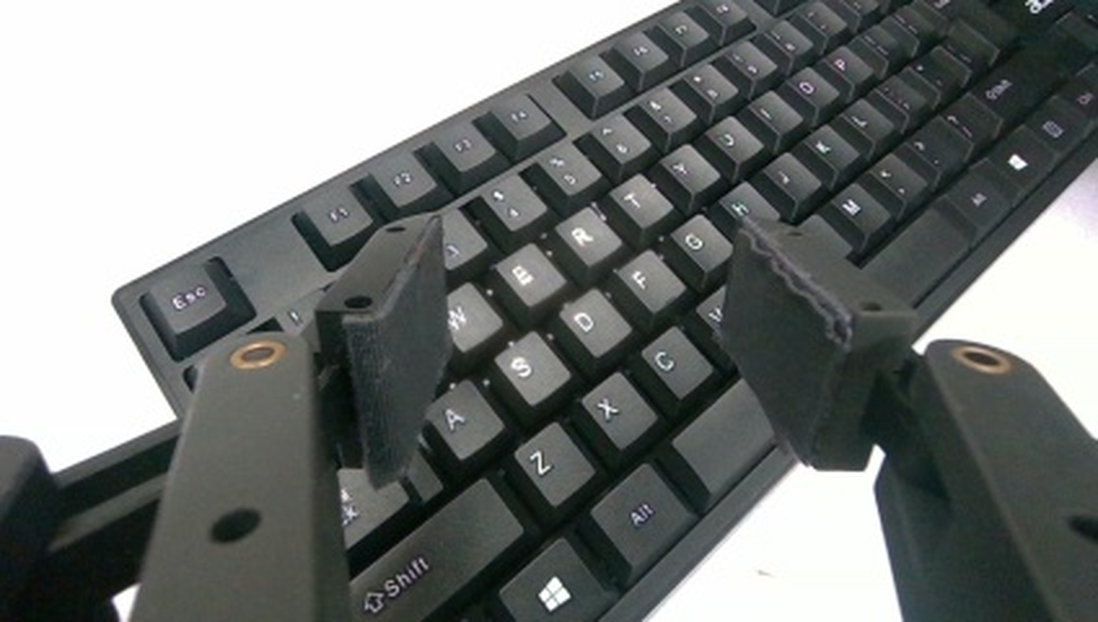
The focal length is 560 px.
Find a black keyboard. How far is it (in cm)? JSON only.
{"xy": [879, 123], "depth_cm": 17.1}
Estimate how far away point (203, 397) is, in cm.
6.6
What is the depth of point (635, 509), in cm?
11.8
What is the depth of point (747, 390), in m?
0.132
